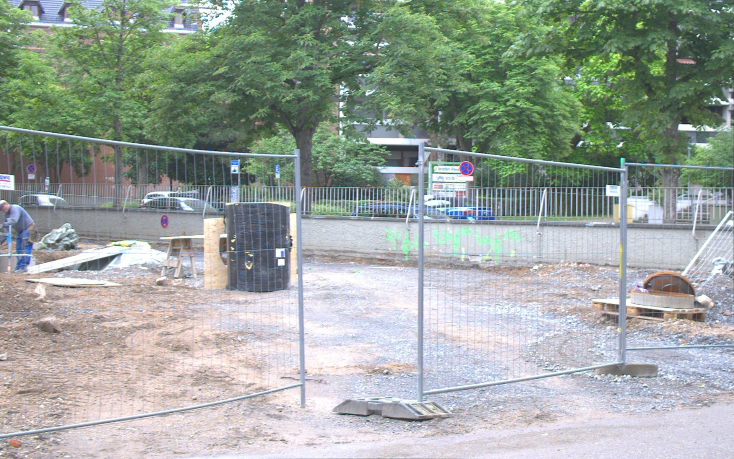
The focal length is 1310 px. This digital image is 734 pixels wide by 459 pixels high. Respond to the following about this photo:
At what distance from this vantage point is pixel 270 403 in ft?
33.6

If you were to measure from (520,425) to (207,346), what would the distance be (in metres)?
5.05

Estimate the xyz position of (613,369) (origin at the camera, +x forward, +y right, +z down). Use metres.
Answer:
(12.14, 2.31, 1.33)

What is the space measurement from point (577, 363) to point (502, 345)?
5.37 ft

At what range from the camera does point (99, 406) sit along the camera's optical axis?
9852 mm

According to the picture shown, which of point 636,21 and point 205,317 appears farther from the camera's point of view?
point 636,21

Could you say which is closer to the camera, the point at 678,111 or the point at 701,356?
the point at 701,356

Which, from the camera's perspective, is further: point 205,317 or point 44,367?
point 205,317

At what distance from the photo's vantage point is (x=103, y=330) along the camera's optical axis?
51.3 feet

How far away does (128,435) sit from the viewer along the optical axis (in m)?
8.80

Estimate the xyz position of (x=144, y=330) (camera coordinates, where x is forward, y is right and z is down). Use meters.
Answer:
(15.56, -2.61, 1.24)

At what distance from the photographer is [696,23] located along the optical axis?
94.8 ft

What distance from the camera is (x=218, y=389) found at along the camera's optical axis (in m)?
10.9

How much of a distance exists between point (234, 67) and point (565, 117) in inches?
846

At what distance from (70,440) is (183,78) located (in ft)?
114

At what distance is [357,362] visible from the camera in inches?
531

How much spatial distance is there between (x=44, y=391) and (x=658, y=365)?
6.43 metres

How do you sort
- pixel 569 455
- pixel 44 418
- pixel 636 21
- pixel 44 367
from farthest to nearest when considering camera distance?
pixel 636 21
pixel 44 367
pixel 44 418
pixel 569 455

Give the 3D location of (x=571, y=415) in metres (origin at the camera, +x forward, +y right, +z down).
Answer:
(10.14, 1.60, 1.47)

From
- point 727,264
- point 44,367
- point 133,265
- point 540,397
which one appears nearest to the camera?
point 540,397

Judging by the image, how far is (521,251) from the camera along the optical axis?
29458mm

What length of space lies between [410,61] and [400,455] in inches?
1176

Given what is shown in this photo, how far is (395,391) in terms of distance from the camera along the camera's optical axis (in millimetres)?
11558
